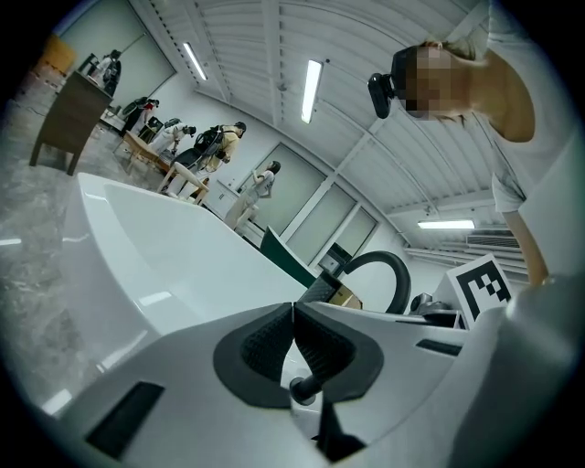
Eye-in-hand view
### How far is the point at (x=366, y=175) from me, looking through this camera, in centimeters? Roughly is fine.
277 cm

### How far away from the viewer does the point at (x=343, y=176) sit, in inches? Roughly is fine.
123 in

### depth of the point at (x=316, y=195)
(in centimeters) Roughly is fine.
332 cm

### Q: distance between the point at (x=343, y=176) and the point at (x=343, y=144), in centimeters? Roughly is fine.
80 cm

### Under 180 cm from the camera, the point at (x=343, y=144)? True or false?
false

